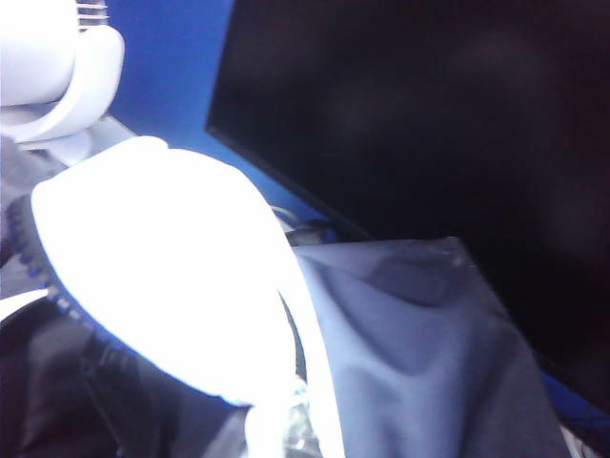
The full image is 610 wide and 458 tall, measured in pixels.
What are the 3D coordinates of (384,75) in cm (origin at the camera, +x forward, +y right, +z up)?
(34.7, 5.9, 12.1)

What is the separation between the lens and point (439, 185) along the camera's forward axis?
35.9 centimetres

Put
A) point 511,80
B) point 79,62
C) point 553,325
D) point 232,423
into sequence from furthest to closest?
1. point 79,62
2. point 553,325
3. point 511,80
4. point 232,423

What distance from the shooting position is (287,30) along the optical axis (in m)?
0.374

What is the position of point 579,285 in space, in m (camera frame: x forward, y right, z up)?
(0.333, 0.205, -0.044)

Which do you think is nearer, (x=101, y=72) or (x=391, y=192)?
(x=391, y=192)

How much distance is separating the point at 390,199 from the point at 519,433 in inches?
8.23

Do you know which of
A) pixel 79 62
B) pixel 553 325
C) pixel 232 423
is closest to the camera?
pixel 232 423

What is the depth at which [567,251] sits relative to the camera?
1.073 ft

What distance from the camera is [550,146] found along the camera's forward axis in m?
0.305

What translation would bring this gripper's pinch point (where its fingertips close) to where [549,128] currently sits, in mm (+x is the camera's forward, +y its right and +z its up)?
(205, 174, 106)

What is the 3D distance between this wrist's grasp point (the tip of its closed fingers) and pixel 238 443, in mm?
15

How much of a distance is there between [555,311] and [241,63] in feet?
1.147

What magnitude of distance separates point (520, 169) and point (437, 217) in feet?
0.248

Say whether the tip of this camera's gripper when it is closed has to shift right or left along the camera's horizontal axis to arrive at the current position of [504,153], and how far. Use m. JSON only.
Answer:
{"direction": "right", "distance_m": 0.153}

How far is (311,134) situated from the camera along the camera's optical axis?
0.404 m

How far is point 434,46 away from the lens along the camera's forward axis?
0.319 metres

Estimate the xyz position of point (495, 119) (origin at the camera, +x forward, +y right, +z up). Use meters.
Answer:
(0.317, 0.134, 0.078)

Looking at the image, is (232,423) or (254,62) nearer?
(232,423)

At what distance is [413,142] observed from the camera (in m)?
0.357

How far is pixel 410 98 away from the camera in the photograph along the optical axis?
343mm

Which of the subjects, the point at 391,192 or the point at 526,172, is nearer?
the point at 526,172

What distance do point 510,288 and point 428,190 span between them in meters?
0.106

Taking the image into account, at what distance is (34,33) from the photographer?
1.398 feet

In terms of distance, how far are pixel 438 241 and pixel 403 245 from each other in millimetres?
31

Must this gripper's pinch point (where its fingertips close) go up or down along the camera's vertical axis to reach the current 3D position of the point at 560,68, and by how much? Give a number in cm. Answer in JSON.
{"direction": "up", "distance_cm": 14.1}

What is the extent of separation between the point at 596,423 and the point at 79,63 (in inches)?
28.60
